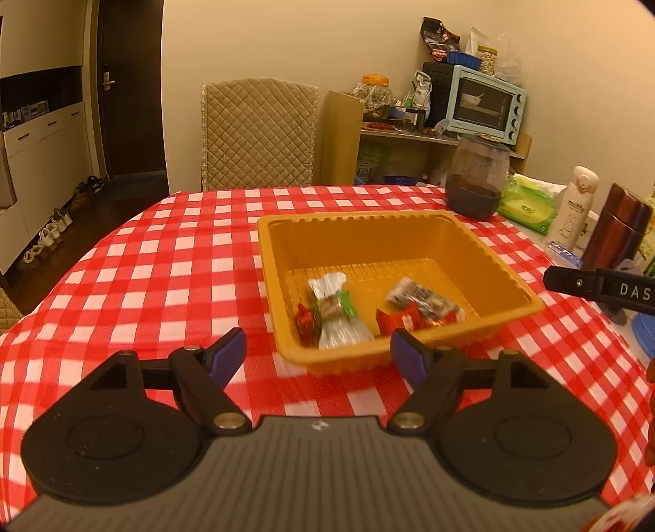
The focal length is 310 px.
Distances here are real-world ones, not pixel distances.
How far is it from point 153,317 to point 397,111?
1101 mm

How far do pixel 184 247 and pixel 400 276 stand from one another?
0.298m

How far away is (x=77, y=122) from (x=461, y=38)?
297.7cm

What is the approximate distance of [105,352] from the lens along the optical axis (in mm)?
237

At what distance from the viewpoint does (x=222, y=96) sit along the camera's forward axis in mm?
933

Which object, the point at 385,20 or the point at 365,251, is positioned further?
the point at 385,20

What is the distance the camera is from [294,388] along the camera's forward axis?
24.4cm

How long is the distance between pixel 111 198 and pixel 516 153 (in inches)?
116.71

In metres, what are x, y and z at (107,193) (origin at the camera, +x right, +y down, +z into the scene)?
(-1.949, -0.595, 2.279)

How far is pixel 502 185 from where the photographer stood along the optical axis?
1.685ft

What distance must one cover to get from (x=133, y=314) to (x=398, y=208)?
1.564ft

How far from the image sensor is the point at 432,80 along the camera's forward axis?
112.0 cm

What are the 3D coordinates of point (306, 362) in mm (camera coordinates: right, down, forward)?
(-9, 69, 193)

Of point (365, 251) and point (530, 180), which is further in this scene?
point (530, 180)

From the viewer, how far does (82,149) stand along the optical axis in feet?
6.763

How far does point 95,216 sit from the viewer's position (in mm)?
1952

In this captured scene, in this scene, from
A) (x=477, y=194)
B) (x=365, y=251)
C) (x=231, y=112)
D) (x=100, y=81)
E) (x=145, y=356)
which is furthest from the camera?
(x=100, y=81)

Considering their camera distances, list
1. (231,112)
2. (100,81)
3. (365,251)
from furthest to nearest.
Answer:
(100,81)
(231,112)
(365,251)

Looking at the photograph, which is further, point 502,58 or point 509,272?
point 502,58

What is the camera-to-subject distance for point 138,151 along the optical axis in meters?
2.474

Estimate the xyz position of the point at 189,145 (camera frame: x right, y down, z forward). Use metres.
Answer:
(-0.575, -0.501, 1.200)

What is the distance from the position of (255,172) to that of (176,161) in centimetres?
43.9

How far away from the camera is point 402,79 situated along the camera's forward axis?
1224 mm
